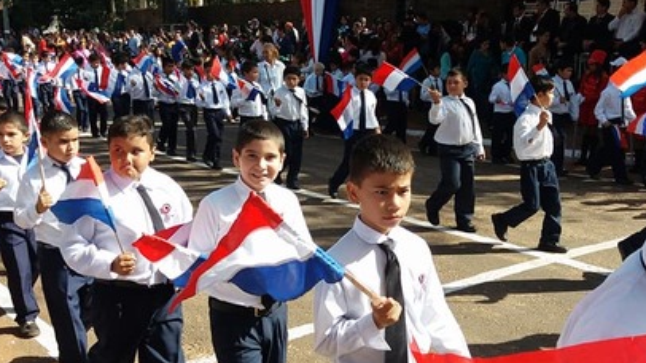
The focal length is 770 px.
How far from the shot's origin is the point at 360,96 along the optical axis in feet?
37.7

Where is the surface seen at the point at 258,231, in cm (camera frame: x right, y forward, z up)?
(-25, 299, -19)

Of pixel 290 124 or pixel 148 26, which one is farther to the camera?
pixel 148 26

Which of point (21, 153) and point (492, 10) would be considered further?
point (492, 10)

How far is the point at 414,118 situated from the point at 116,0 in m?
36.2

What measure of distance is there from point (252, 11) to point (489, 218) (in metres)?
23.5

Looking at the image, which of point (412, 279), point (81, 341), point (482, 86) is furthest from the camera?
point (482, 86)

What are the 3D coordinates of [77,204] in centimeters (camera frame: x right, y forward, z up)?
(-129, 412, -12)

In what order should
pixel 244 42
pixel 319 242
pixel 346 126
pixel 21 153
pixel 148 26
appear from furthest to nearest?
pixel 148 26 → pixel 244 42 → pixel 346 126 → pixel 319 242 → pixel 21 153

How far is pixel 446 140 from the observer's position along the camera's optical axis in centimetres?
899

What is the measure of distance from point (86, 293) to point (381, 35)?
16.2 metres

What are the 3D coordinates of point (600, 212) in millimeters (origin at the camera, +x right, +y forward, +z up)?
(3556, 9780, -397)

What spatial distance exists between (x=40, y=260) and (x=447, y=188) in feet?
16.7

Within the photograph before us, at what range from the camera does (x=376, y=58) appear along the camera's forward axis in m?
19.0

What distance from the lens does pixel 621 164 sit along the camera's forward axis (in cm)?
1173

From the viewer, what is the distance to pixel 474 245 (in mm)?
8297

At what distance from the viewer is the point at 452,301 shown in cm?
651

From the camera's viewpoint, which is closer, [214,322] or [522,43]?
[214,322]

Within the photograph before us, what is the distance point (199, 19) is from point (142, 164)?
3288cm

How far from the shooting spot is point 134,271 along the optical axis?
400 cm

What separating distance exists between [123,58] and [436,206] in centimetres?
1236

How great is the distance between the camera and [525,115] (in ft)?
26.4

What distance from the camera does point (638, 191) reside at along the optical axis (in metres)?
11.1
